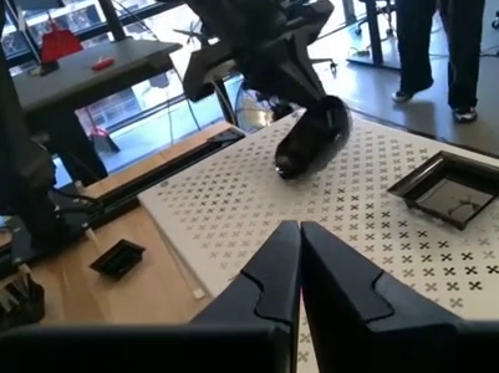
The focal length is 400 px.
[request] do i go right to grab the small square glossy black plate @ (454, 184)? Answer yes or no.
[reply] Yes.
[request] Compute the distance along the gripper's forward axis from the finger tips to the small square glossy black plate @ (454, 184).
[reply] 6.4 inches.
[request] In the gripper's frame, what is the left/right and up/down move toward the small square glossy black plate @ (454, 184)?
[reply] 4.8 inches to the right / 2.1 inches down.
